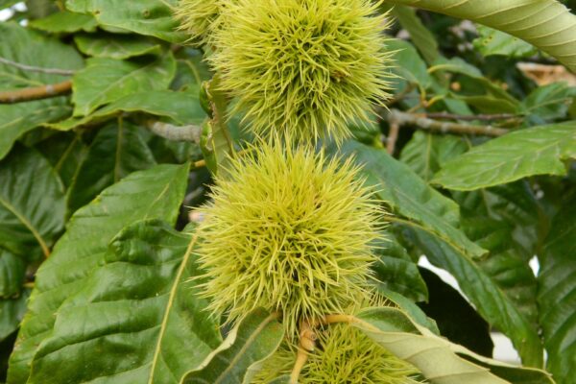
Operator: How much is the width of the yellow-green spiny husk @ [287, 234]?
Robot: Approx. 6.8 centimetres
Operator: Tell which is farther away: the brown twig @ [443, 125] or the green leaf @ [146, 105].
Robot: The brown twig
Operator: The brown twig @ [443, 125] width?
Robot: Approx. 0.5 centimetres
